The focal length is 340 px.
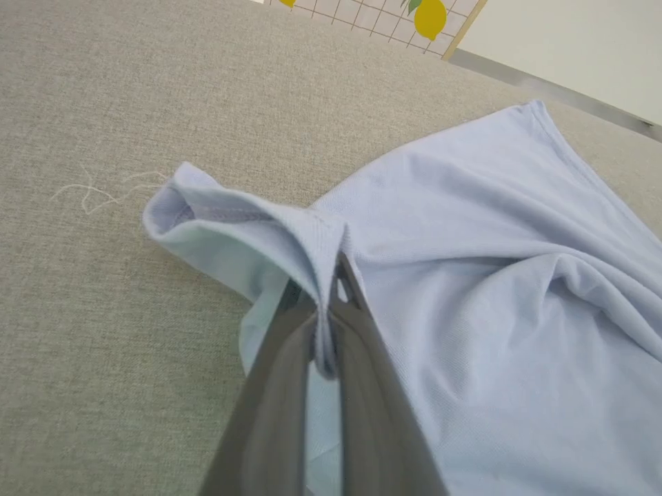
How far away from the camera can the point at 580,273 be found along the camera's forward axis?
0.695 feet

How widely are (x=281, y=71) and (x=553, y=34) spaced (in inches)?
44.37

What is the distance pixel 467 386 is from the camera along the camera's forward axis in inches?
6.18

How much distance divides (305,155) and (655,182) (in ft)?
1.413

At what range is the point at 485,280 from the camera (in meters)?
0.192

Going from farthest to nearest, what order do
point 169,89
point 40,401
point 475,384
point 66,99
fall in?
point 169,89
point 66,99
point 475,384
point 40,401

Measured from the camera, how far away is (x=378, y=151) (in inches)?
9.74

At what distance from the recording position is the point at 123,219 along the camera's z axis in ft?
0.539

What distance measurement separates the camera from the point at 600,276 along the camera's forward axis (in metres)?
0.212

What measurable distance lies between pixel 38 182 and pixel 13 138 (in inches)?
1.32

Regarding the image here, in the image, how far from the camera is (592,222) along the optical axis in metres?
0.272

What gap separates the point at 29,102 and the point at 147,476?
0.676 ft

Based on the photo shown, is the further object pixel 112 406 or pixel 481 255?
pixel 481 255

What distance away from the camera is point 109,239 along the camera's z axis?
0.158m

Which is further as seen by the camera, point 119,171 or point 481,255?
point 481,255

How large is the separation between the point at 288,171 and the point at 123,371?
5.58 inches

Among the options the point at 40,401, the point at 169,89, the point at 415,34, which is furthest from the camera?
the point at 415,34

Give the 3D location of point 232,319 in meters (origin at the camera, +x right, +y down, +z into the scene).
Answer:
(-0.049, 0.035, 0.165)

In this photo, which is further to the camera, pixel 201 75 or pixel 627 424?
pixel 201 75

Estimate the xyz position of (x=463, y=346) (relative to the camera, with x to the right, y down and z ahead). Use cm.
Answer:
(6.4, 4.8, 16.7)

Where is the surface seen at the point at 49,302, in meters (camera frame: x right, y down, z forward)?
(-0.124, 0.025, 0.139)

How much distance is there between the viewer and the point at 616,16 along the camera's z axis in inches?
36.83

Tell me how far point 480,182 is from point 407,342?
137mm
